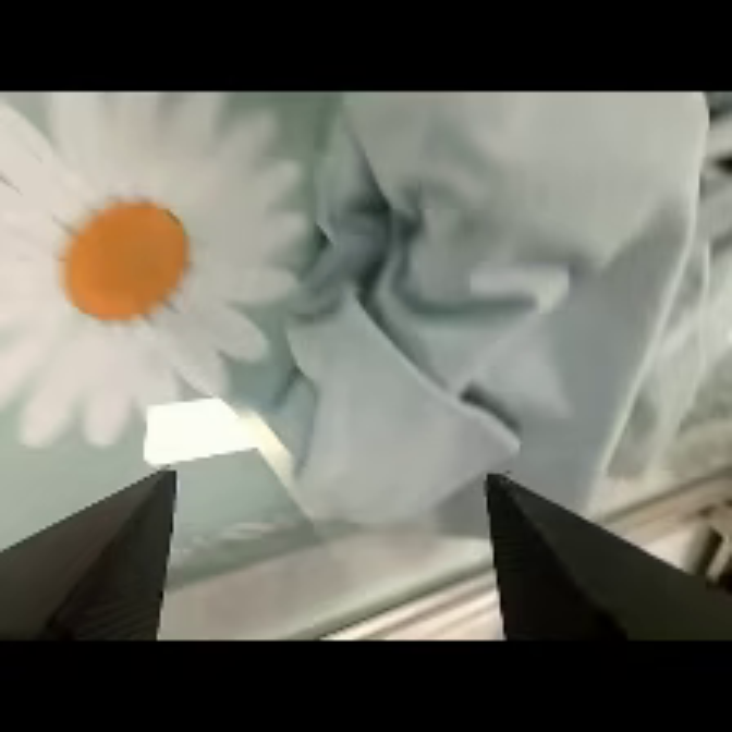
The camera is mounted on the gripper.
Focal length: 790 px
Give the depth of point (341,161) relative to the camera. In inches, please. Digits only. 10.6
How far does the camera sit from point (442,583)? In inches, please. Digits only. 15.6
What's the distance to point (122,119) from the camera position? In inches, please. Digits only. 8.6
